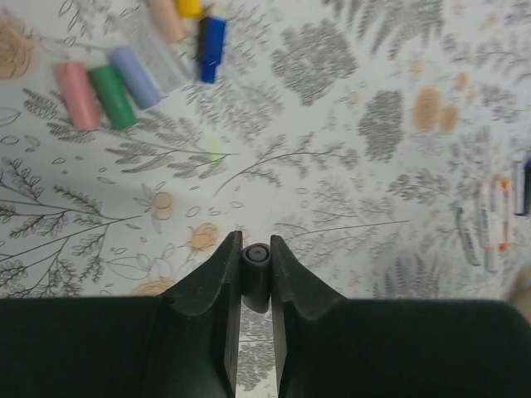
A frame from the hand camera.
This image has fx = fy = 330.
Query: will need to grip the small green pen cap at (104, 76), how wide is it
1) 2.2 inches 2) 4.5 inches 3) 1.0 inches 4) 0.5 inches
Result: 4
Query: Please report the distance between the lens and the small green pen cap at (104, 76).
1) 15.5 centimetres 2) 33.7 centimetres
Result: 1
